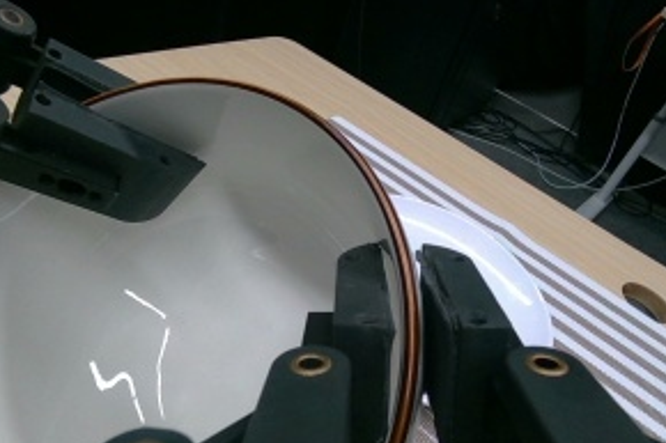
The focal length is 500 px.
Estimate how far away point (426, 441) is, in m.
0.285
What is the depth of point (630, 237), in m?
1.911
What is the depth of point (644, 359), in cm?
39.5
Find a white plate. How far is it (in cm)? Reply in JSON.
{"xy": [435, 226], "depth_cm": 42.2}
